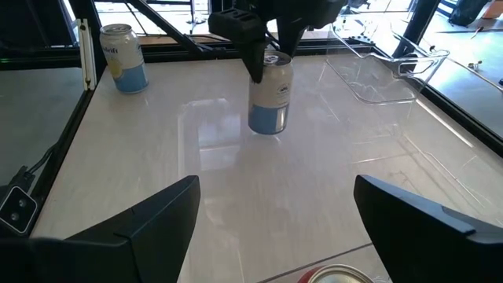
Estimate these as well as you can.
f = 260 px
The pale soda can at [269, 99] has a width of 0.061 meters.
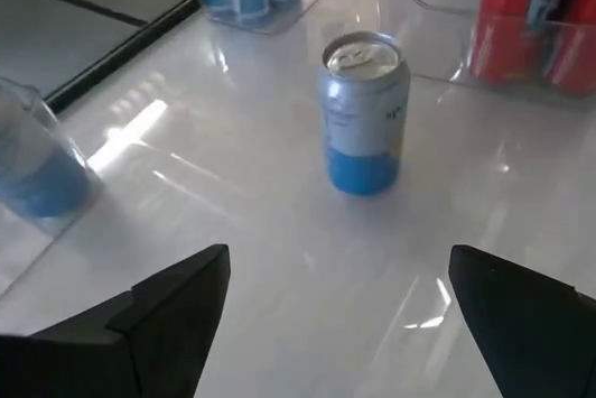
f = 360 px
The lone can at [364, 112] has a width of 0.062 meters.
